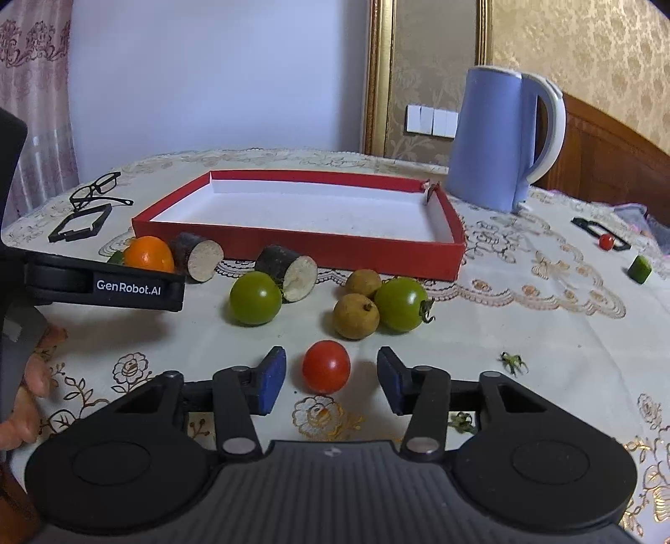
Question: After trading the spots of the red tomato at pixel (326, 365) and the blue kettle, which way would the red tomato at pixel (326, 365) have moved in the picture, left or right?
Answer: right

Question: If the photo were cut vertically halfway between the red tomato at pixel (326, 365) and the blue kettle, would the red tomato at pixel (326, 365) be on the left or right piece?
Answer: left

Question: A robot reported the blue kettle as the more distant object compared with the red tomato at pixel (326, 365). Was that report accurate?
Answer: yes

